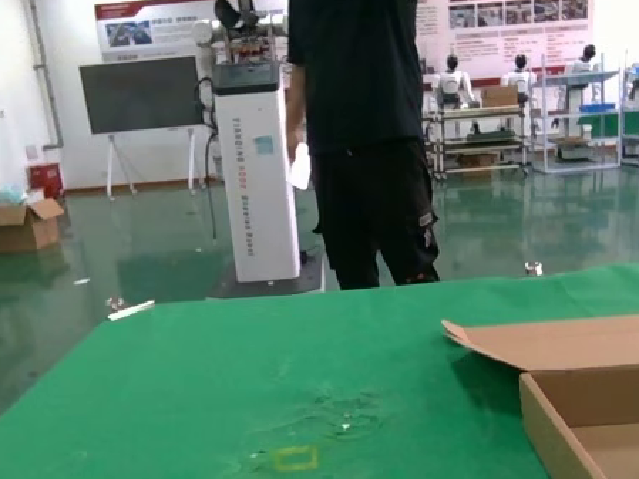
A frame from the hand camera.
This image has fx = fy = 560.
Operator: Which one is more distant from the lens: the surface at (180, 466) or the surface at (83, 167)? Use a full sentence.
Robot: Depth comparison of the surface at (180, 466) and the surface at (83, 167): the farther is the surface at (83, 167).
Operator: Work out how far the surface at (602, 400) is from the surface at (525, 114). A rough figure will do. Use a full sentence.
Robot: The distance from the surface at (602, 400) to the surface at (525, 114) is 19 feet.
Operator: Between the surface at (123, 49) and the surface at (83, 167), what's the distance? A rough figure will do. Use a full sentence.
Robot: In the real scene, the surface at (123, 49) and the surface at (83, 167) are separated by 5 feet, point to point.
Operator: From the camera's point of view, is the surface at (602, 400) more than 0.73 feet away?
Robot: Yep.
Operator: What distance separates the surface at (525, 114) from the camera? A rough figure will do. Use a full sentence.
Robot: The camera is separated from the surface at (525, 114) by 19 feet.
